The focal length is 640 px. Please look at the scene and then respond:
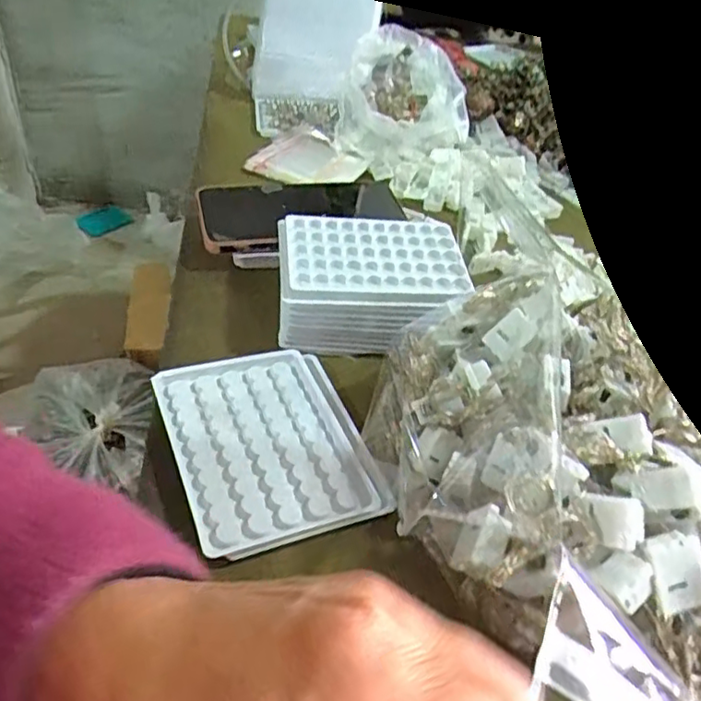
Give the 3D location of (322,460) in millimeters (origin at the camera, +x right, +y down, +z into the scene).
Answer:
(-16, 63, 366)

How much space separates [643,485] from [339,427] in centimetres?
17.2

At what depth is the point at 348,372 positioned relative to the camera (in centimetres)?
44.3

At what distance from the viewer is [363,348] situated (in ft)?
1.48

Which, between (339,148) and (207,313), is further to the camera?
(339,148)

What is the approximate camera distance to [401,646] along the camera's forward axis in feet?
0.52

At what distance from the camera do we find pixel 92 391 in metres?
1.11

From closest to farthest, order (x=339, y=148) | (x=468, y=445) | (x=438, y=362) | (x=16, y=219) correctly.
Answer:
1. (x=468, y=445)
2. (x=438, y=362)
3. (x=339, y=148)
4. (x=16, y=219)

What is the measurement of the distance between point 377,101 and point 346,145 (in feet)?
0.22

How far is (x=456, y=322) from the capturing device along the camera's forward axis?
37.0 centimetres

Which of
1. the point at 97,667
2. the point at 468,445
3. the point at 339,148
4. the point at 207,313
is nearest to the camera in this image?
the point at 97,667

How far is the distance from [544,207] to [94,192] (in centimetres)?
173.1

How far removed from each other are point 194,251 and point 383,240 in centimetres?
16.2

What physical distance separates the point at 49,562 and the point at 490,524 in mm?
164

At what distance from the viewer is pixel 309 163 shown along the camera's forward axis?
2.124ft

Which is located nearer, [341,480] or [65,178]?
[341,480]

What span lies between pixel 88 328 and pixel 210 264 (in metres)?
1.19

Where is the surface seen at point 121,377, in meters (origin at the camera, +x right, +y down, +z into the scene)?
(-0.420, 0.050, 1.183)

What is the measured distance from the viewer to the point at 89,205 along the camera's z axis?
2055 millimetres

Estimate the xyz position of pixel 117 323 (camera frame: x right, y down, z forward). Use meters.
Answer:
(-0.546, -0.064, 1.511)

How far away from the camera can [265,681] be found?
5.89 inches

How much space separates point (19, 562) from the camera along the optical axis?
0.614 feet

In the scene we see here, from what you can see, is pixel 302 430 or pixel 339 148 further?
pixel 339 148
